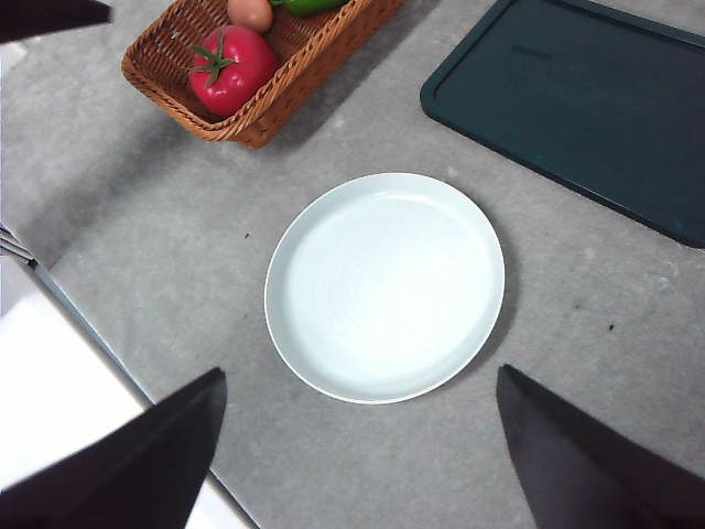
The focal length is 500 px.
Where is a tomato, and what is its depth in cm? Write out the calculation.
Position in the image: (236, 61)
Endpoints: (196, 95), (259, 37)
Size in the image = √((259 − 196)² + (95 − 37)²) = 86 px
Actual size ≈ 8.1 cm
Depth = focal length × actual size / size in the image = 500 × 8.1 / 86 = 47.1 cm
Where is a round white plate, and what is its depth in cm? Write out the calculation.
Position in the image: (386, 283)
Endpoints: (264, 288), (502, 288)
Size in the image = 502 − 264 = 238 px
Actual size ≈ 18.3 cm
Depth = focal length × actual size / size in the image = 500 × 18.3 / 238 = 38.4 cm
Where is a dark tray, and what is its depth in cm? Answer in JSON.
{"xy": [586, 90], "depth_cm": 40.3}
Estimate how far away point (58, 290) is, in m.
0.49
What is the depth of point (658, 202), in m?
0.35
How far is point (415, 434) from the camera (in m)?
0.34
